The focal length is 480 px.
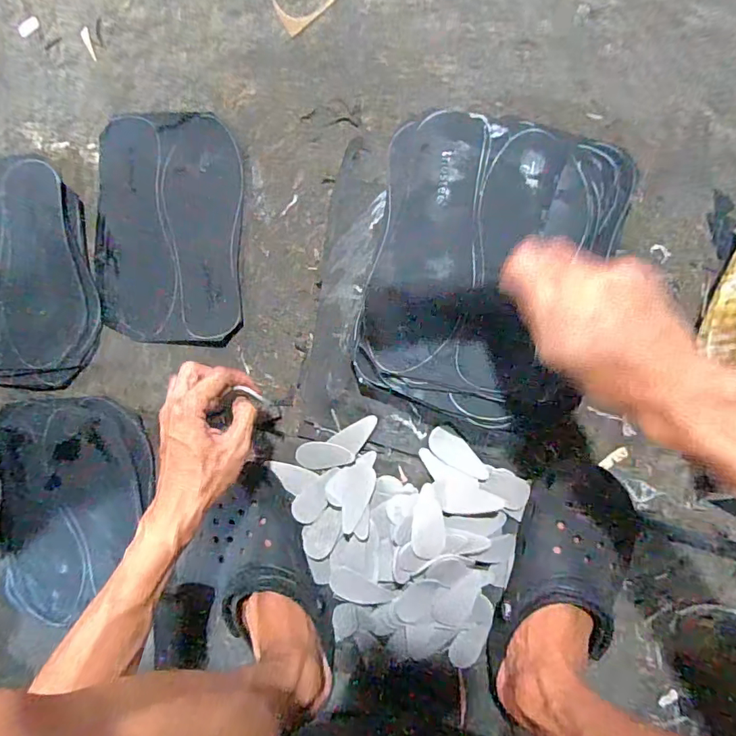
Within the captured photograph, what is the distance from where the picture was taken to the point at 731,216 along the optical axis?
50.5 centimetres

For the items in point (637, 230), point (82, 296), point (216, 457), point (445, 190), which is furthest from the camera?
point (82, 296)

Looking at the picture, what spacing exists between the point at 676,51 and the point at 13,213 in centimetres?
74.7

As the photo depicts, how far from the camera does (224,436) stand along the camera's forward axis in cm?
42.3

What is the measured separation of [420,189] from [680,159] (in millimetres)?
273

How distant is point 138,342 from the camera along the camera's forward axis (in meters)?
0.57

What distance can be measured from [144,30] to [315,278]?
0.35m

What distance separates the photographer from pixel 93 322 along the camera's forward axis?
1.872ft

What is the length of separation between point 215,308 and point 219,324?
0.063 ft

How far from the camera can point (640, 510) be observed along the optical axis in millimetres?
516

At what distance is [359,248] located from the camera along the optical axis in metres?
0.53

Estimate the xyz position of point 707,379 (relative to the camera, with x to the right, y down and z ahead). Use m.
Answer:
(0.204, 0.008, 0.299)

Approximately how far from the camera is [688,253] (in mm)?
510

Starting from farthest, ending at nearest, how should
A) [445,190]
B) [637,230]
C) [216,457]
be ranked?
[637,230] → [445,190] → [216,457]

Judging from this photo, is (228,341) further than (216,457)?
Yes

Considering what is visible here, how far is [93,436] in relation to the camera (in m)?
0.55

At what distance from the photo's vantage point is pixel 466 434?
50.4 cm

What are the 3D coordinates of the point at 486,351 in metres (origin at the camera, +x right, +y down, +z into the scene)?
(0.110, -0.015, 0.457)

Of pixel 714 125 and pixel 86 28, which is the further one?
pixel 86 28

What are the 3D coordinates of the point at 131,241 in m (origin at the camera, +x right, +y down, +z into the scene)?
(-0.286, -0.151, 0.567)

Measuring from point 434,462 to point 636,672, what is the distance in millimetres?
308

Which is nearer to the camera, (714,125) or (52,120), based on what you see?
(714,125)

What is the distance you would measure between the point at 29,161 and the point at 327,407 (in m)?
0.47
